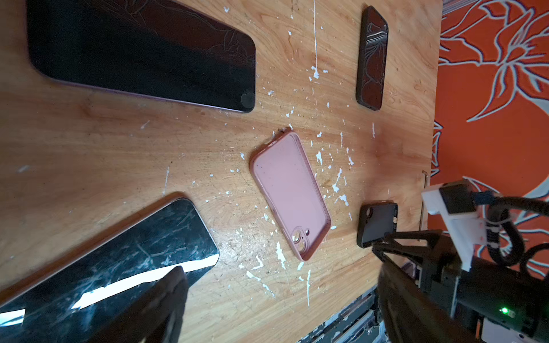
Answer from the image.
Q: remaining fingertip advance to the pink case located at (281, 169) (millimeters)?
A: 140 mm
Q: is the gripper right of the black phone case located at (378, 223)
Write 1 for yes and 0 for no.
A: 0
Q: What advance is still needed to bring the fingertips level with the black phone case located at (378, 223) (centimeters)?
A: 23.3 cm
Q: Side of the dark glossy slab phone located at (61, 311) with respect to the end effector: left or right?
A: left
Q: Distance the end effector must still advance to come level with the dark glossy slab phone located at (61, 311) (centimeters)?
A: 1.0 cm
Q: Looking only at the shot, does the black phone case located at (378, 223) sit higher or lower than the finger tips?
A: higher
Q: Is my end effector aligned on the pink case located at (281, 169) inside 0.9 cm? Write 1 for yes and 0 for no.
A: 0
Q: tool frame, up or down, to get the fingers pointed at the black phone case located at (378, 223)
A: down
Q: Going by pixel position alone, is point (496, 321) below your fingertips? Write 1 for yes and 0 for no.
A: 1
